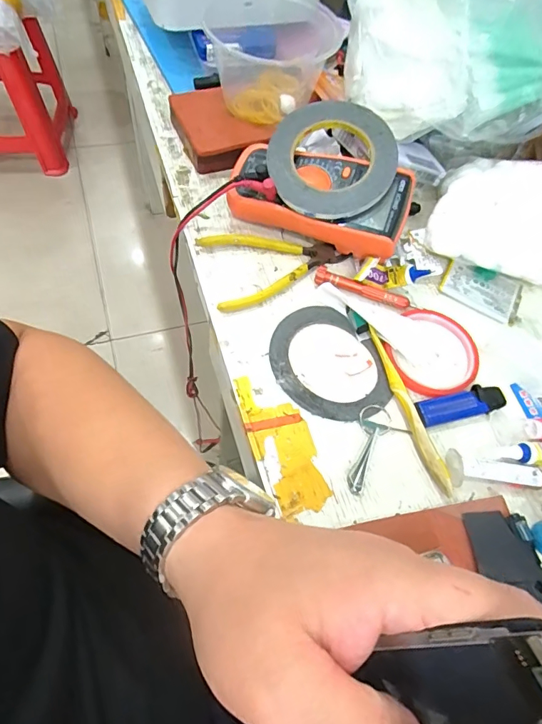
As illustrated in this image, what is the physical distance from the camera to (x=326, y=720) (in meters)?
0.136

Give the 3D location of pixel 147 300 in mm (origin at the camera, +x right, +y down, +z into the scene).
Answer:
(-376, -185, 1356)

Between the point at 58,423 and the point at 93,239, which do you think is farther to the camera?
the point at 93,239

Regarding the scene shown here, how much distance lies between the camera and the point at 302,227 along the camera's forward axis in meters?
0.460

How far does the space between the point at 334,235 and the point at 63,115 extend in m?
1.839

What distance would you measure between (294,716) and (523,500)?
0.314 metres

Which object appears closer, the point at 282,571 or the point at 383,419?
the point at 282,571

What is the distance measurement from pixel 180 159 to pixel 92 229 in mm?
1144

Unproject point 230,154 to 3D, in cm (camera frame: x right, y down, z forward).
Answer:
(-4.5, -23.1, 49.8)

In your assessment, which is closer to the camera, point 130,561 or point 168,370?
point 130,561

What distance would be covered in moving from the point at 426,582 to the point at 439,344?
321mm

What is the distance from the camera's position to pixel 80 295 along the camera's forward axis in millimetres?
1440

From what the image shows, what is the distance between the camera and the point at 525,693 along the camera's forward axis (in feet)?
0.459

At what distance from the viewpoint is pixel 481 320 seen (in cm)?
45.6

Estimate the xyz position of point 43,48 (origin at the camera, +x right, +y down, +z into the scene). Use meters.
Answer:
(-0.771, -1.061, 1.509)

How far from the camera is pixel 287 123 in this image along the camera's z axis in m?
0.444

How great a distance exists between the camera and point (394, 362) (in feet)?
1.352

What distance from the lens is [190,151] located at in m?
0.532

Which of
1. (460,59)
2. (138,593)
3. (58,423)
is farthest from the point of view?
(460,59)

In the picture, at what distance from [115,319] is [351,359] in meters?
1.080

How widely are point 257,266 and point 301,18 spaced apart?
15.70 inches

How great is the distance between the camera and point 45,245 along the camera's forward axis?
149.5 centimetres

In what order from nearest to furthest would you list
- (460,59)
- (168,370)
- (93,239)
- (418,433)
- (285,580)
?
(285,580) < (418,433) < (460,59) < (168,370) < (93,239)
